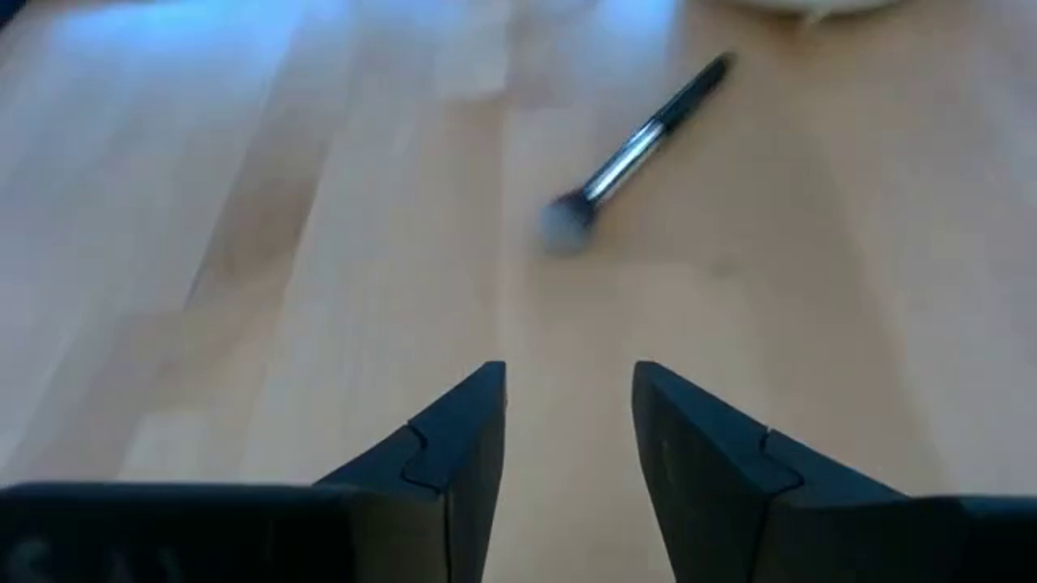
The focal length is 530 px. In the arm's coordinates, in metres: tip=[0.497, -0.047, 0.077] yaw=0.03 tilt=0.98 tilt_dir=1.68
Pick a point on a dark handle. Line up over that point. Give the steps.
Dark handle: pixel (682, 106)
Where the gripper would land: (582, 490)
Gap right in the picture ~ 0.059 m
Gap up in the picture ~ 0.169 m
Picture right, in the arm's axes = (cos(yaw), sin(yaw)) = (cos(0.03), sin(0.03)) = (1.000, 0.030)
Picture up, in the arm's axes = (-sin(yaw), cos(yaw)) = (-0.030, 1.000)
Move = gap right * picture right + gap up * picture up = 0.059 * (1.000, 0.030) + 0.169 * (-0.030, 1.000) = (0.054, 0.171) m
Goal = tip + move = (0.497, -0.047) + (0.054, 0.171) = (0.551, 0.124) m
Distance to move = sqrt(0.054**2 + 0.171**2) = 0.179 m
Lined up already (within 0.02 m)? 0.179 >= 0.02, so no
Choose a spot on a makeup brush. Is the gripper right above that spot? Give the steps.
Makeup brush: pixel (567, 216)
Where the gripper would land: (582, 490)
Gap right in the picture ~ 0.001 m
Gap up in the picture ~ 0.113 m
Picture right, in the arm's axes = (cos(yaw), sin(yaw)) = (cos(0.03), sin(0.03)) = (1.000, 0.030)
Picture up, in the arm's axes = (-sin(yaw), cos(yaw)) = (-0.030, 1.000)
Move = gap right * picture right + gap up * picture up = 0.001 * (1.000, 0.030) + 0.113 * (-0.030, 1.000) = (-0.002, 0.113) m
Goal = tip + move = (0.497, -0.047) + (-0.002, 0.113) = (0.495, 0.066) m
Distance to move = sqrt((-0.002)**2 + 0.113**2) = 0.113 m
Lined up (within 0.02 m)? 0.113 >= 0.02, so no
